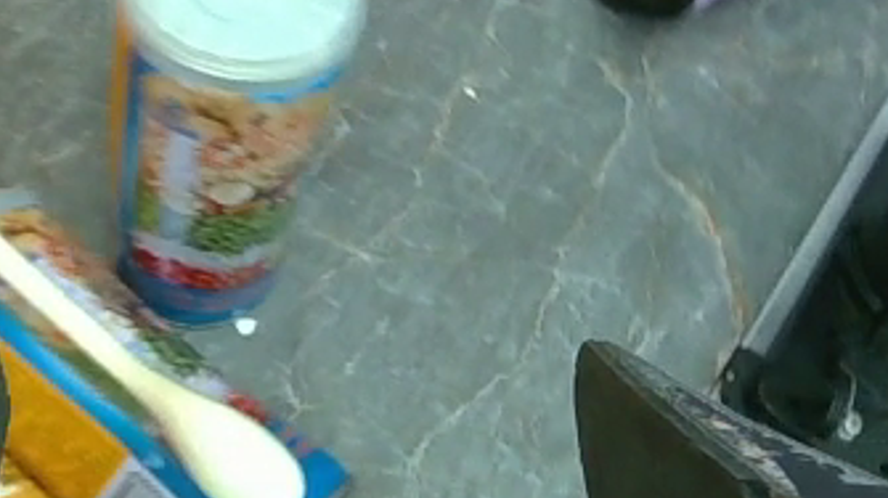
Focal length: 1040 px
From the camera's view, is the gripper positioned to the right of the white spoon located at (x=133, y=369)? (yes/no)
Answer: Yes
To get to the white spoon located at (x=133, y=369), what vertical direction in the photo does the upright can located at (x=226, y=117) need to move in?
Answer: Down
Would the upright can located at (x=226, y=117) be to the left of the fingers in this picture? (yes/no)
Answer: Yes
